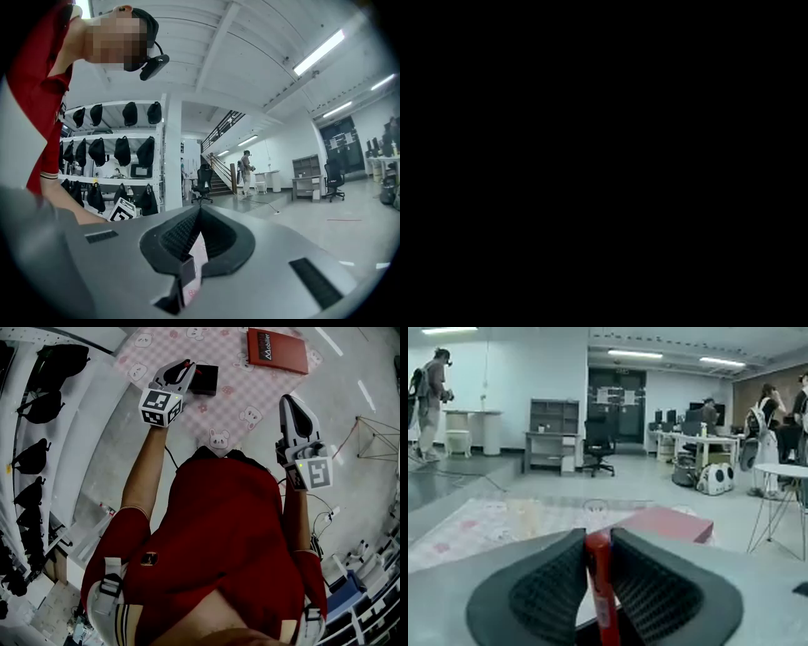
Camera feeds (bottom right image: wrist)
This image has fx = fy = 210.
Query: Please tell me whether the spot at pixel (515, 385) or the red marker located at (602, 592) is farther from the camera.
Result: the spot at pixel (515, 385)
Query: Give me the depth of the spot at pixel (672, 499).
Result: approx. 2.82 metres
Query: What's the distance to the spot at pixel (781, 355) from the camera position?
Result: approx. 3.88 metres
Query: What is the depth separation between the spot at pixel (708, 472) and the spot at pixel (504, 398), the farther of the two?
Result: approx. 0.46 metres
